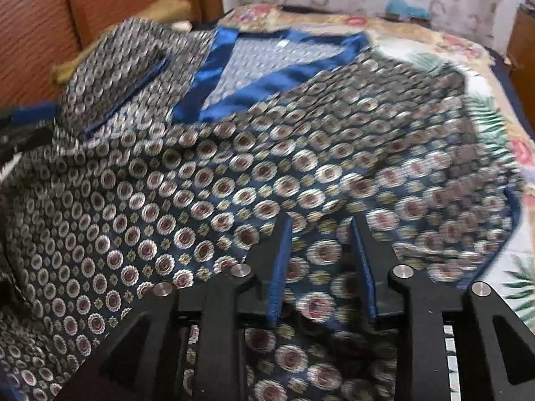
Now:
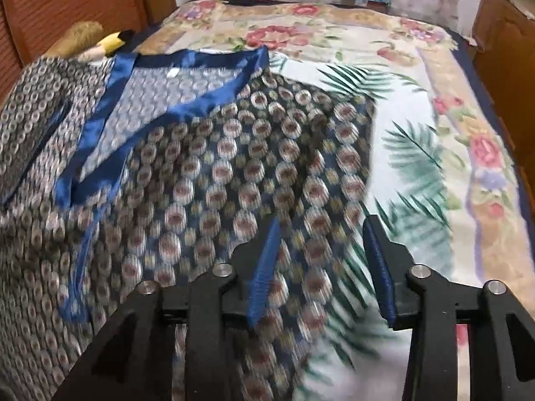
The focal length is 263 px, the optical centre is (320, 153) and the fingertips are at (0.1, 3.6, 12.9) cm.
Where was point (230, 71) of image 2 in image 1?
[337, 46]
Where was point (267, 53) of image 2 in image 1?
[366, 37]
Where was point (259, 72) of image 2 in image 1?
[367, 47]
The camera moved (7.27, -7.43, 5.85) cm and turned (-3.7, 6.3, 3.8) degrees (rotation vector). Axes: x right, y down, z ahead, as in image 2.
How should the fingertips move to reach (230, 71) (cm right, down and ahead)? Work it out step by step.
Same point in image 1: (337, 46)
Lens distortion: too large to triangulate
Estimated depth ≈ 25.9 cm
Right of the camera ≈ -9.6 cm
Down from the camera ≈ -8.8 cm
Offset = (right, down, depth) - fingertips = (-9.6, -8.8, 25.9) - (0.1, 3.6, 12.9) = (-9.7, -12.4, 13.0) cm
Would the fingertips close on that exact spot? no
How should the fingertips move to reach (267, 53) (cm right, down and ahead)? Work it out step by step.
Same point in image 1: (366, 37)
Lens distortion: too large to triangulate
Estimated depth ≈ 26.2 cm
Right of the camera ≈ -5.6 cm
Down from the camera ≈ -10.7 cm
Offset = (right, down, depth) - fingertips = (-5.6, -10.7, 26.2) - (0.1, 3.6, 12.9) = (-5.7, -14.3, 13.3) cm
Would the fingertips close on that exact spot? no
